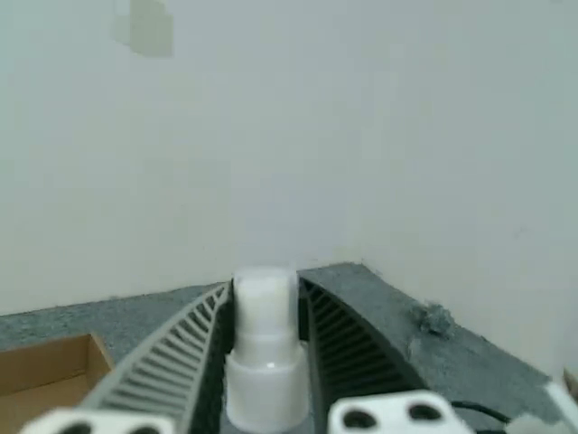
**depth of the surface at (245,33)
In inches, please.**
22

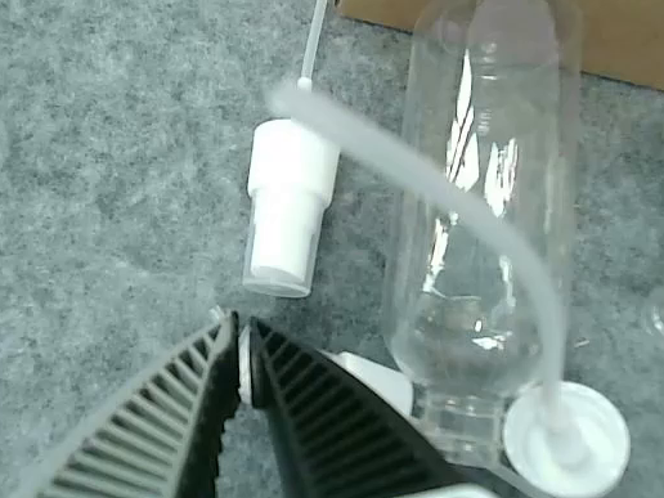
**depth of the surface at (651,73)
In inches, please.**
8

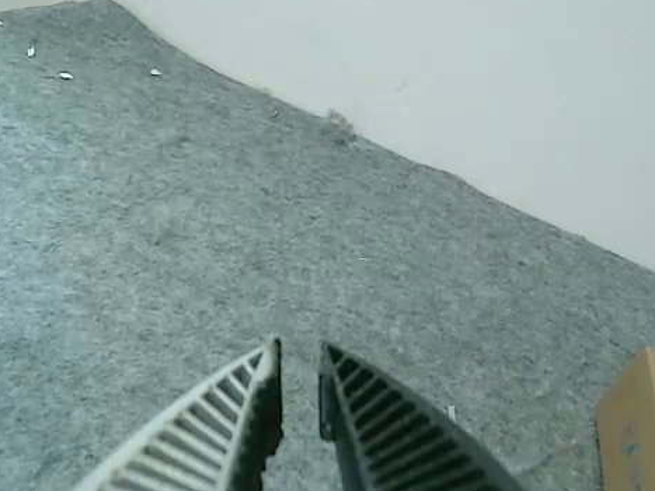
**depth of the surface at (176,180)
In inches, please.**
16

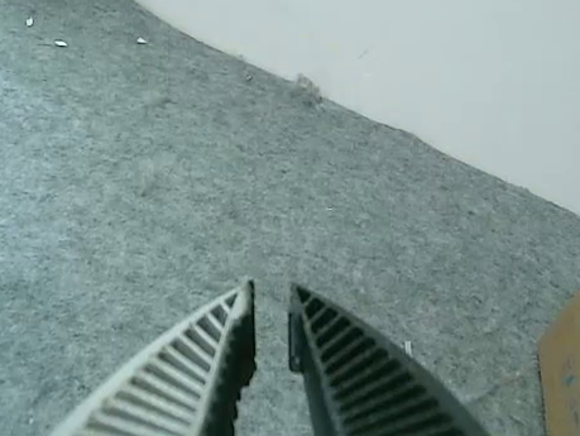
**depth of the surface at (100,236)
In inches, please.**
13

